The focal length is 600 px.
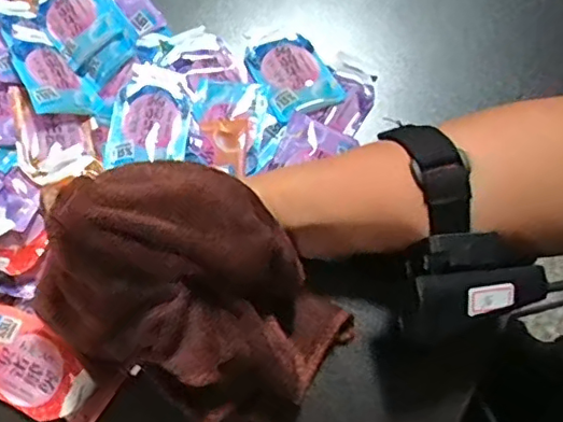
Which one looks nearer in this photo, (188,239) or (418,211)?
(188,239)

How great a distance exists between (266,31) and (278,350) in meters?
0.232

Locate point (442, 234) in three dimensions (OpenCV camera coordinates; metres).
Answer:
(0.078, 0.011, 0.313)

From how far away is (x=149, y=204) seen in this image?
0.255m

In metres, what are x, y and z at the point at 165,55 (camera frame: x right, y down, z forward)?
(-0.079, -0.106, 0.400)

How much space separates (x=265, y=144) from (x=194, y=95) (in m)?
0.059

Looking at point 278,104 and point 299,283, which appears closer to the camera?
point 299,283

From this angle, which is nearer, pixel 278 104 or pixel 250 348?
pixel 250 348

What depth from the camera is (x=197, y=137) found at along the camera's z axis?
1.216 feet

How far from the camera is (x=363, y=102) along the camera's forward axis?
1.306ft

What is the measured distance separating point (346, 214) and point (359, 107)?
10.9 centimetres

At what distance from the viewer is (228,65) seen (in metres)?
0.405

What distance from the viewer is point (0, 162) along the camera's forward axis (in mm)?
338

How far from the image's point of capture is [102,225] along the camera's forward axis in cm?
23.8

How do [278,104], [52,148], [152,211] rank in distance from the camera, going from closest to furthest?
1. [152,211]
2. [52,148]
3. [278,104]

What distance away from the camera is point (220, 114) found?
0.379 metres

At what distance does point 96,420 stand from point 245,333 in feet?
0.329

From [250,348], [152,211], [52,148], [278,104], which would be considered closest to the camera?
[152,211]

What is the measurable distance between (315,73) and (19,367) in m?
0.256

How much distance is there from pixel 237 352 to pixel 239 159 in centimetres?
12.3

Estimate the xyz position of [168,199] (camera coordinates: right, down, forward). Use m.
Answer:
(-0.050, -0.005, 0.260)

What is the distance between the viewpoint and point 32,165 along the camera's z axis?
1.121 feet

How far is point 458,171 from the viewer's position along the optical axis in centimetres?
31.9
